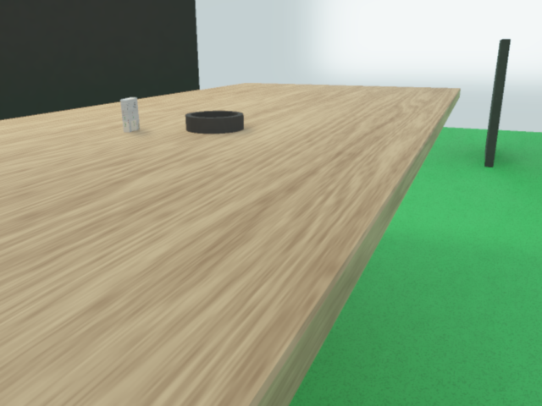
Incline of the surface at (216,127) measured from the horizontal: 90 deg
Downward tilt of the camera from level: 18 deg
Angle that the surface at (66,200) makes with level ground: 0 deg
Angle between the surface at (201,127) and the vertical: 0 deg
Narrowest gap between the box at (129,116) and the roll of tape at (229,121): 0.076 meters
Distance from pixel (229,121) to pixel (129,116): 0.157 meters
